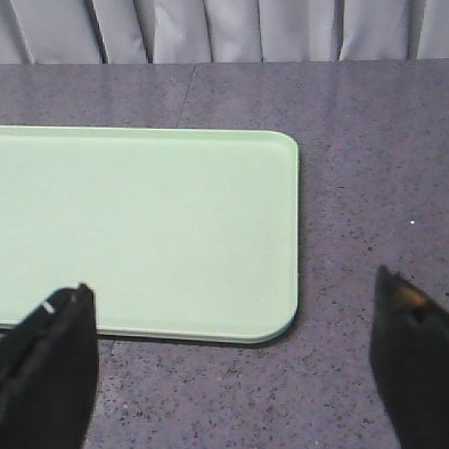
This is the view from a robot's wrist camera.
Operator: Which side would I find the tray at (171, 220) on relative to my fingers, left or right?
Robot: left
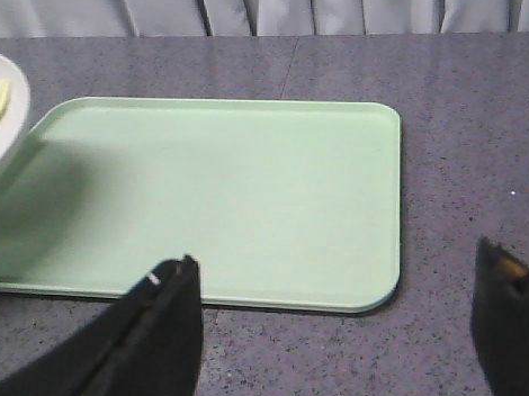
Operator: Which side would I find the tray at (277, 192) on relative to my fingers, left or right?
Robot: left
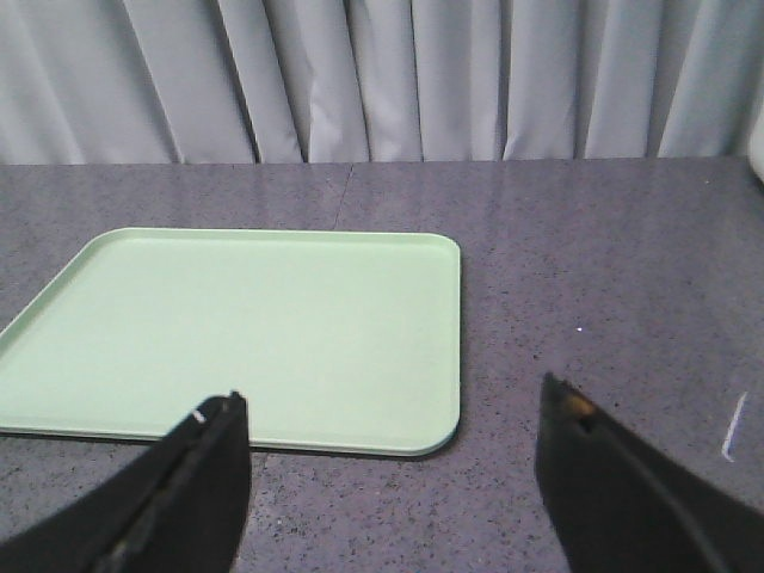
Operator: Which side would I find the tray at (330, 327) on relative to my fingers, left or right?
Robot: left
